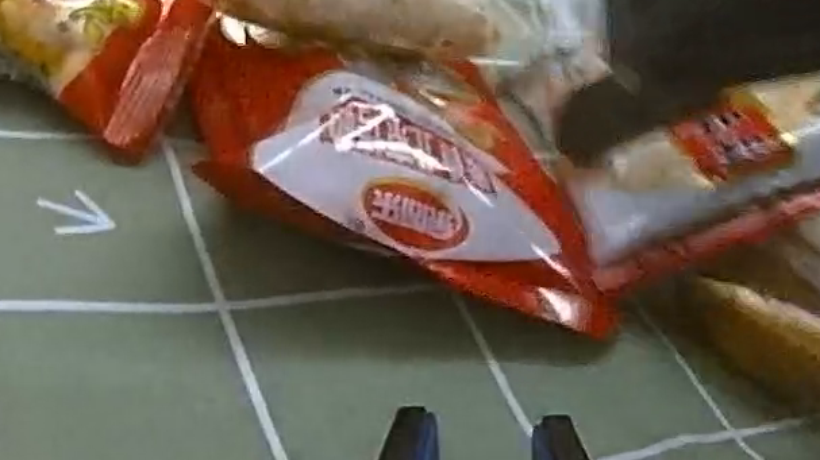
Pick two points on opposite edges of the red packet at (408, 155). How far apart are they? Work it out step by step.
Physical size: about 9.3 cm
Edge pixels: (196, 74), (577, 221)
Size in pixels = sqrt((577 - 196)^2 + (221 - 74)^2) = 408 px
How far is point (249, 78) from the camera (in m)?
0.22
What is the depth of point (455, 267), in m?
0.20
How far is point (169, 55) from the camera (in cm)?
21.6
